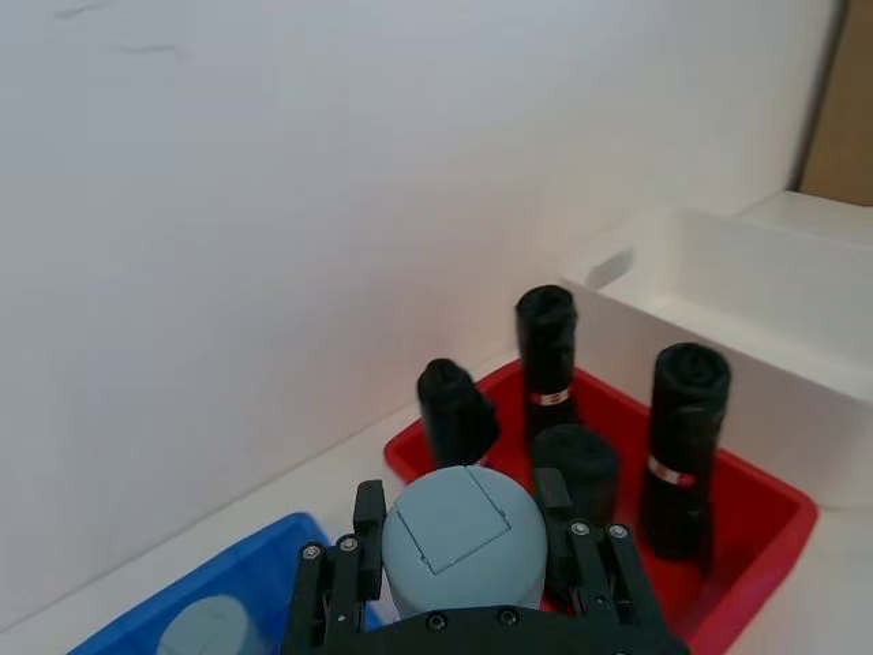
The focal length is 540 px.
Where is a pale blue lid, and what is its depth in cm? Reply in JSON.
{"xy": [459, 538], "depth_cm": 16.3}
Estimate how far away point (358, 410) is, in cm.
51.8
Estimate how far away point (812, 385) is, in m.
0.34
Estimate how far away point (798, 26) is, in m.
0.69
